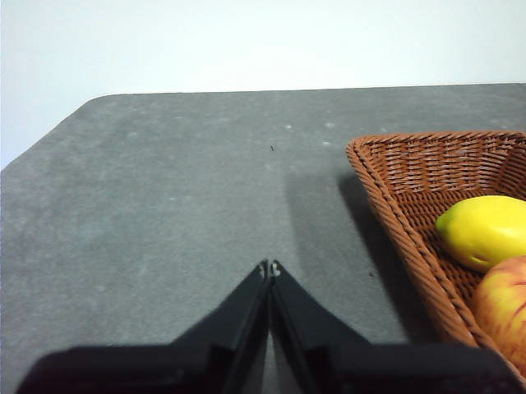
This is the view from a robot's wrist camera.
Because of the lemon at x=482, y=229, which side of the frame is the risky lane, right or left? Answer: Right.
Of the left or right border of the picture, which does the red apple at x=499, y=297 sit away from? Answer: Left.
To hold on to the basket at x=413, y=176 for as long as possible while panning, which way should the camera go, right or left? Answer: Right.
